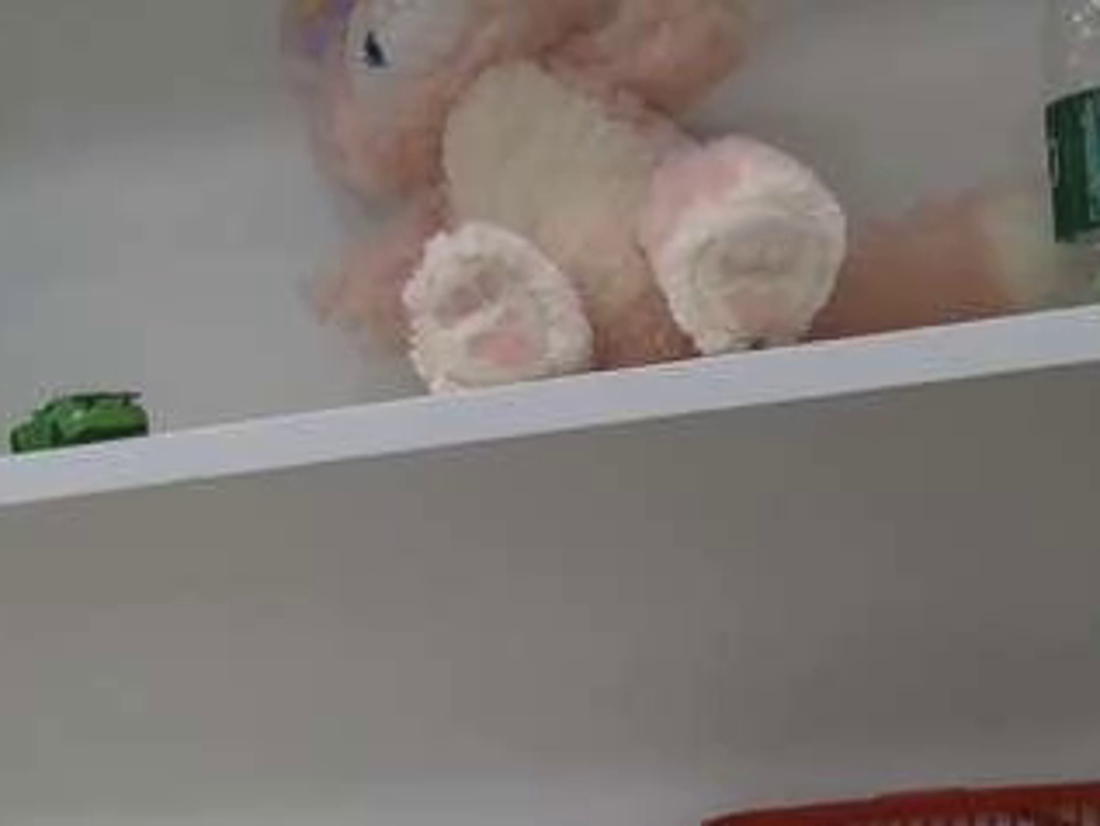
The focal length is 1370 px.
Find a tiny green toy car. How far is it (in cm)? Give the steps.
Position in the image: (98, 414)
Opposite edges: (16, 429), (142, 409)
Size in pixels = √((142 − 16)² + (429 − 409)²) = 128 px
True size ≈ 5.8 cm
Distance from the camera = focal length × true size / size in pixels = 1370 × 5.8 / 128 = 62.1 cm
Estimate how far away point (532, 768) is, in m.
0.752
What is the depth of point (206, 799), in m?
0.783
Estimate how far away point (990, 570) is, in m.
0.700
